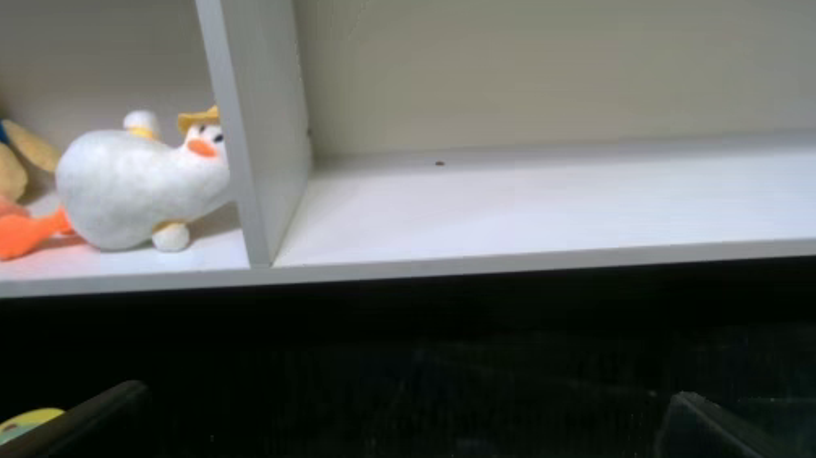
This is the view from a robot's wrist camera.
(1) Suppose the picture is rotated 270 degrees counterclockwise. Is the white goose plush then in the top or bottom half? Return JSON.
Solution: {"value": "top"}
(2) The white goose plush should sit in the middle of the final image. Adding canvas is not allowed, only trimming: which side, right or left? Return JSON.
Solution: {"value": "right"}
